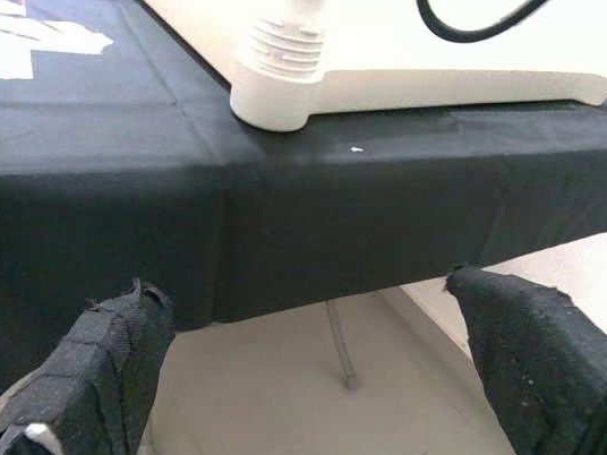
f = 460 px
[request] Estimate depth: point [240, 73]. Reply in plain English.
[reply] The depth is 276 millimeters.
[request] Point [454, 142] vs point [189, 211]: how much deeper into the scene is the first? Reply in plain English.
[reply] By about 126 millimeters.
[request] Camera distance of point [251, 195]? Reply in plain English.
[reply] It's about 257 millimeters away.
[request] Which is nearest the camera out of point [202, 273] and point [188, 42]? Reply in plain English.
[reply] I'd say point [202, 273].
